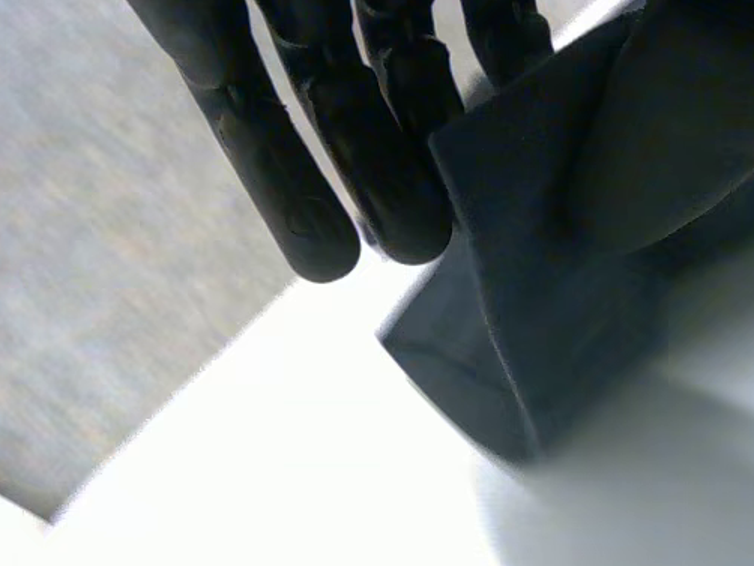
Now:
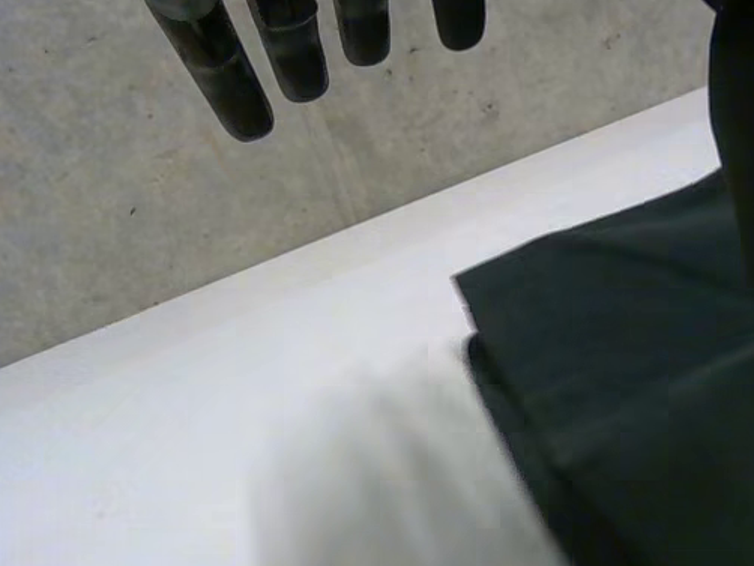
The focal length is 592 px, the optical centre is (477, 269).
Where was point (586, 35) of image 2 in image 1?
out of view
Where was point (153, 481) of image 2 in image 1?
[377, 398]
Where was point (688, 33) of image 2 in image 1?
out of view
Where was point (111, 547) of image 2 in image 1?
[372, 453]
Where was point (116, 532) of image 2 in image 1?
[368, 443]
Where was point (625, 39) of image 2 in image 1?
out of view
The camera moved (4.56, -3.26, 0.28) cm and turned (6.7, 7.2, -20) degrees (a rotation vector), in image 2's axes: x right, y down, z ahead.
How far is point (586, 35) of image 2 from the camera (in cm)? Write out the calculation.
Match in image 1: out of view, so can't triangulate
Depth ≈ 78.5 cm
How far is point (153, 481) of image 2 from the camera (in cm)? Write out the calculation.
Match in image 1: (377, 398)
Lens distortion: small
Without the rotation = (377, 398) rotated by (-6.7, -7.2, 20) degrees = (242, 418)
Disparity in x = 242 - 153 = 89 px
Pixels from centre = 242 - 477 = -235 px
Depth = (focal length · move right - pixels from centre · move ahead) / disparity = (592 · 4.56 - (-235) · 0.28) / 89 = (2699.52 - (-65.8)) / 89 = 2765.32 / 89 = 31.1 cm
